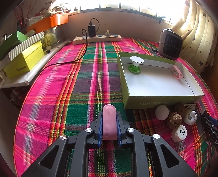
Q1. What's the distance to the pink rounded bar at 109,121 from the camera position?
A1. 9.8 centimetres.

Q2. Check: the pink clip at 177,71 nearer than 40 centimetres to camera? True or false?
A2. True.

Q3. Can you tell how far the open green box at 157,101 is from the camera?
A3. 11.5 centimetres.

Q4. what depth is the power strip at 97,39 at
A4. 35.9 centimetres.

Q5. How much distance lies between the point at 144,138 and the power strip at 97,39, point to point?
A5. 44.0 centimetres.

